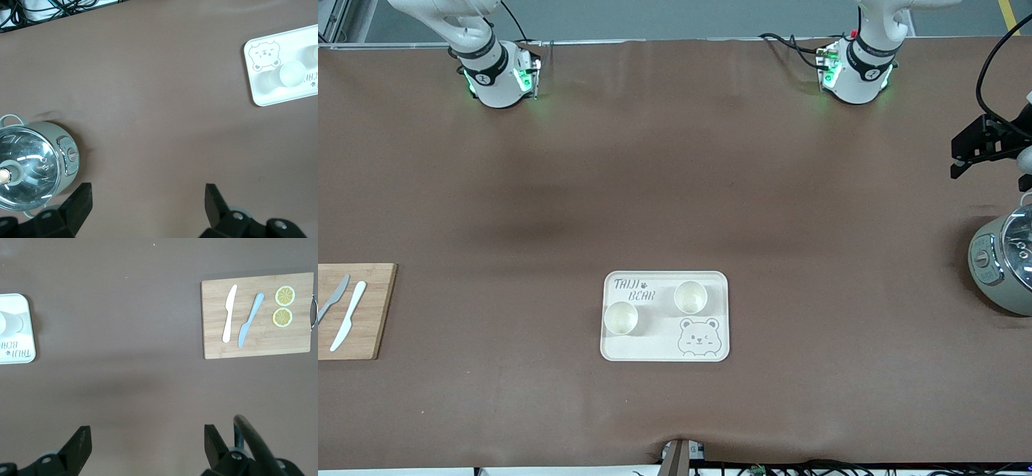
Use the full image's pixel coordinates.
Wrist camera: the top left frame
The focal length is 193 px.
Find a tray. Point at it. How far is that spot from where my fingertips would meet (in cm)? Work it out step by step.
Where the fingertips would meet: at (148, 193), depth ≈ 16.4 cm
Tray: at (260, 94), depth ≈ 63.8 cm
Ahead = object depth - fingertip depth = 63.8 - 16.4 = 47.4 cm
Right of the fingertips ≈ 34.3 cm
Down from the fingertips ≈ -15.1 cm
Distance = sqrt(ahead^2 + right^2 + down^2) = sqrt(47.4^2 + 34.3^2 + (-15.1)^2) = 60.4 cm
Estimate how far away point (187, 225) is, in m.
0.674
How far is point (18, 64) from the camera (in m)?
0.644
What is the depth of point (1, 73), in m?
0.647
